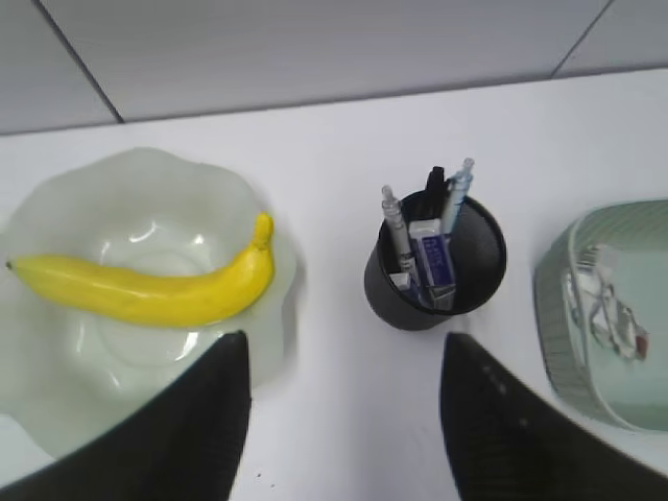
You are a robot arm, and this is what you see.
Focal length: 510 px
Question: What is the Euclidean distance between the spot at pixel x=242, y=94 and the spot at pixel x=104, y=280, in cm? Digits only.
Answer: 18.6

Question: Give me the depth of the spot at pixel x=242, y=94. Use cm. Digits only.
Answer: 43.7

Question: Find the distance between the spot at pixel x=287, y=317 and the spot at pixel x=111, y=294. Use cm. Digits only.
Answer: 13.4

